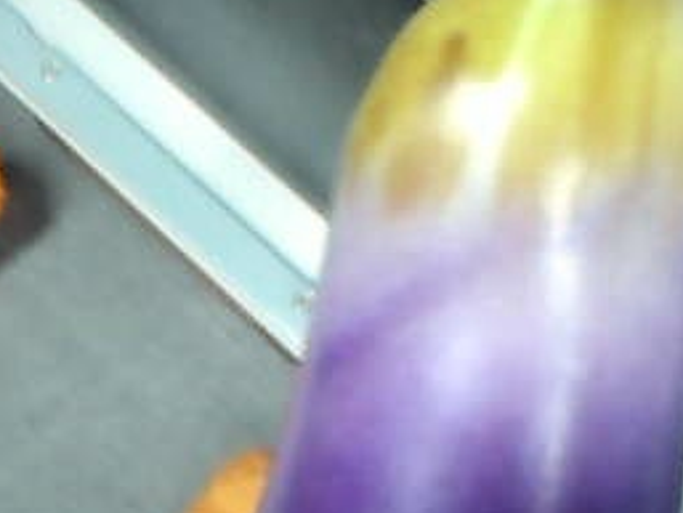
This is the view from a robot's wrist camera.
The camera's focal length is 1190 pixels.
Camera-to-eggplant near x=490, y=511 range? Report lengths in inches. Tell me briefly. Somewhere near 3.5 in.
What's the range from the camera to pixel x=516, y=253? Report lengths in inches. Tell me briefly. I'd estimate 3.7 in.
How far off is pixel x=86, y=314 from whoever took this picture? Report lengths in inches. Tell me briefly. Somewhere near 16.8 in.
